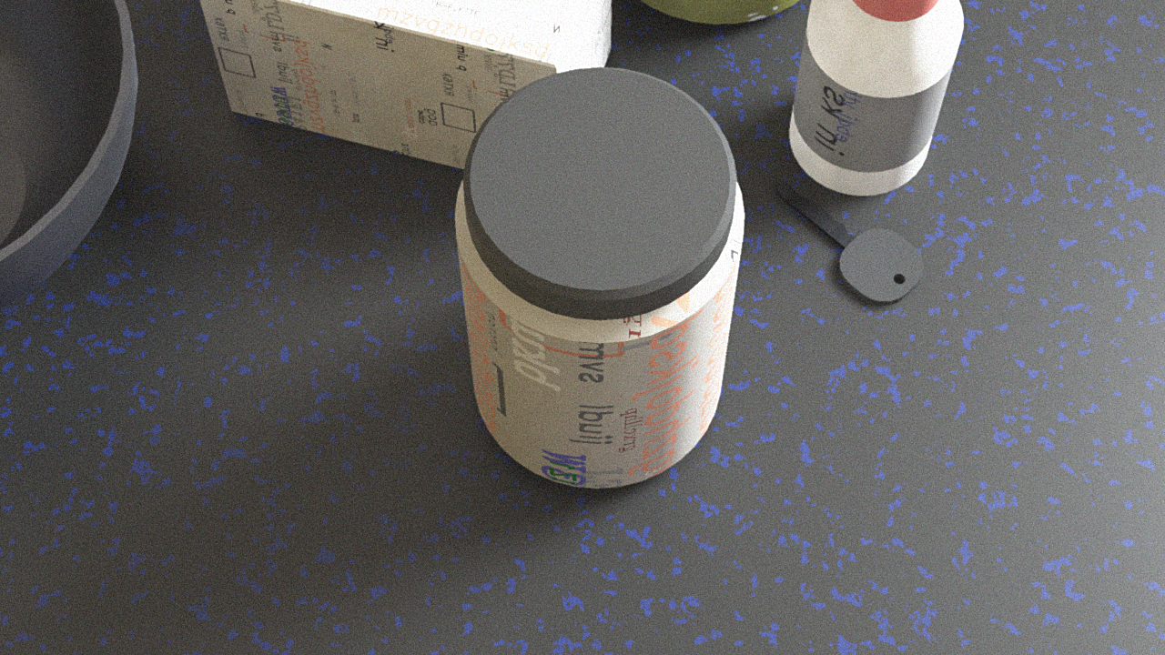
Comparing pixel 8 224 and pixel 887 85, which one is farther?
pixel 8 224

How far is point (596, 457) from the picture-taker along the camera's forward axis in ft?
1.911

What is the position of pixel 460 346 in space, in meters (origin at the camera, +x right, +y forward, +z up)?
(-0.040, 0.634, -0.006)

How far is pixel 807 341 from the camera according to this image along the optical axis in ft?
2.082

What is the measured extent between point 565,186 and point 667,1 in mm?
187

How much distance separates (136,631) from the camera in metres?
0.589

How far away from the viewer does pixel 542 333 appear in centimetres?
51.7

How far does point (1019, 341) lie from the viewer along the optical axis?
2.082 feet

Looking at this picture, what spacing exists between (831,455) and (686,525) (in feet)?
0.172

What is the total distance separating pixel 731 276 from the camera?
0.531 m

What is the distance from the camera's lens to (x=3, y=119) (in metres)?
0.669

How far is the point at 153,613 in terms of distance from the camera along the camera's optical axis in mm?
592

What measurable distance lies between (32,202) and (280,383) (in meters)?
0.110

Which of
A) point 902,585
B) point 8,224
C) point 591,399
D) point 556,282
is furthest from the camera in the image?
point 8,224

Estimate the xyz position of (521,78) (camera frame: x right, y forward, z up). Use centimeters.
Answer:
(-1.9, 60.5, 7.8)

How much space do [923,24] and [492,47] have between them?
132mm

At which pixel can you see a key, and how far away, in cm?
[865, 254], 64.6 cm

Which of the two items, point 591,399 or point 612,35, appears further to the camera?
point 612,35
